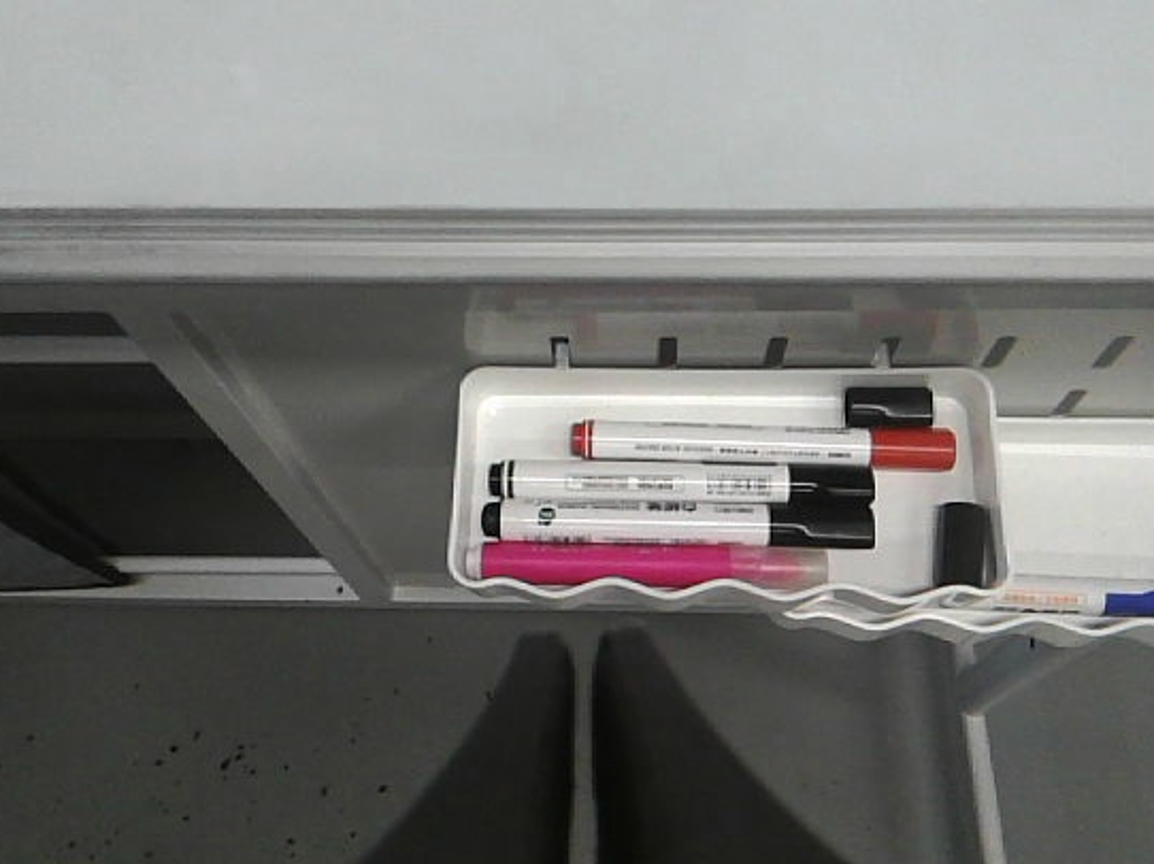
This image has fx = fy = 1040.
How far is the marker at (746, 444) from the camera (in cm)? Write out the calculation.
Actual span ≈ 14.4 cm
Endpoints: (571, 440), (954, 449)
Span in the image = √((954 - 571)² + (449 - 440)²) = 383 px
Depth = focal length × actual span / span in the image = 1040 × 14.4 / 383 = 39.1 cm
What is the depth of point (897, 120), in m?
0.242
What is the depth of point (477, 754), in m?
0.086
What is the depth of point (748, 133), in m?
0.246
